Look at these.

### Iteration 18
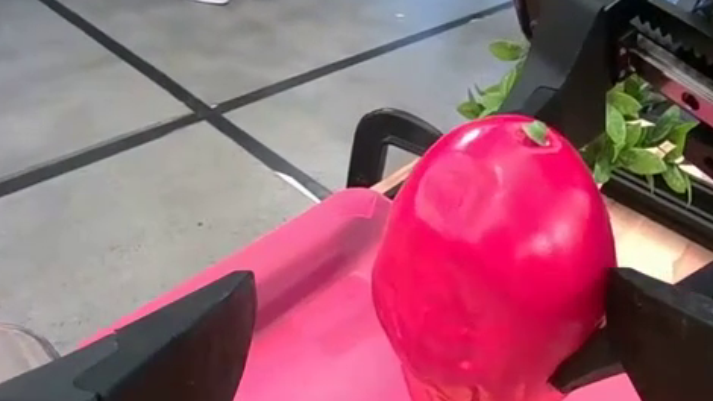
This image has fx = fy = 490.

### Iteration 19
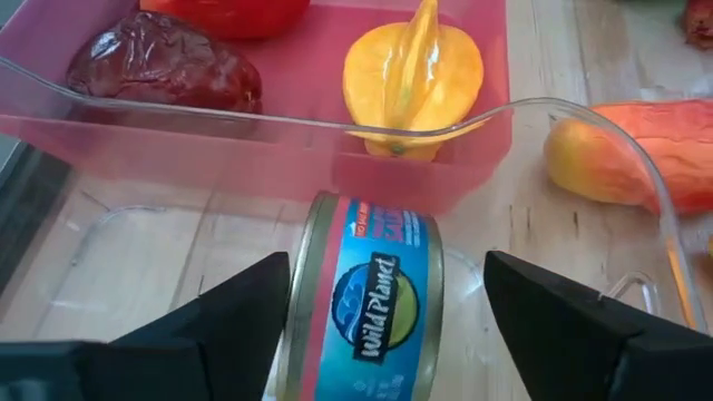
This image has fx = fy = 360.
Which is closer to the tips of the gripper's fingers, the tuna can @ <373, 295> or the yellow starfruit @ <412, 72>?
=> tuna can
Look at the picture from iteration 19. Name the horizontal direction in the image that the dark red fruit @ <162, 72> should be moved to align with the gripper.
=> right
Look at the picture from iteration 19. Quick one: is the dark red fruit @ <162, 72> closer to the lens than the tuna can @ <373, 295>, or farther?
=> farther
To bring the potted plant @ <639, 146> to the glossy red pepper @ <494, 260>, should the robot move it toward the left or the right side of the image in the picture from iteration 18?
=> left
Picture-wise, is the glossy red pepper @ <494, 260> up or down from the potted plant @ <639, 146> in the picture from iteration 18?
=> down
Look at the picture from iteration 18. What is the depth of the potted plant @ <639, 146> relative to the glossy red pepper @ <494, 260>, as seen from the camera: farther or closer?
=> farther
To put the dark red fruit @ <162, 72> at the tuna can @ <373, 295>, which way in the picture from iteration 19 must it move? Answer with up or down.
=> down
